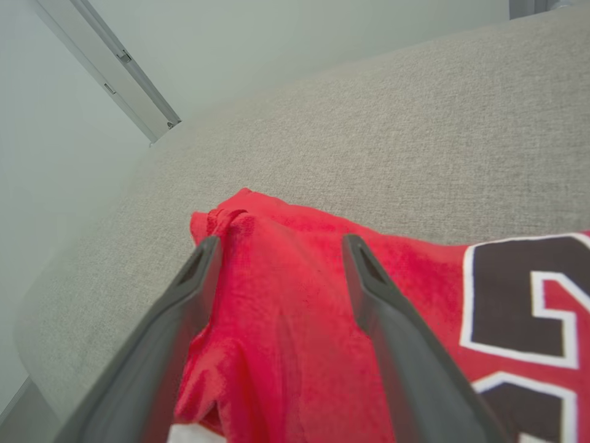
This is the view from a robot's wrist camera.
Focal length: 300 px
Question: Tell me: the point at (291, 146) or the point at (174, 143), which is nearer the camera? Reply in plain English.
Answer: The point at (291, 146) and the point at (174, 143) differ in depth, and the closer of them is the point at (291, 146).

Question: Estimate the distance between the camera and the point at (182, 160). No need to be exact. Reply in plain English.
Answer: Measured from the camera, the point at (182, 160) is 408 mm away.

Question: The point at (131, 85) further away than the point at (495, 64)?
Answer: yep

Question: Please report the distance between the lens and the point at (455, 134). No need to be exact. Reply in plain English.
Answer: The point at (455, 134) appears at a camera distance of 206 mm.

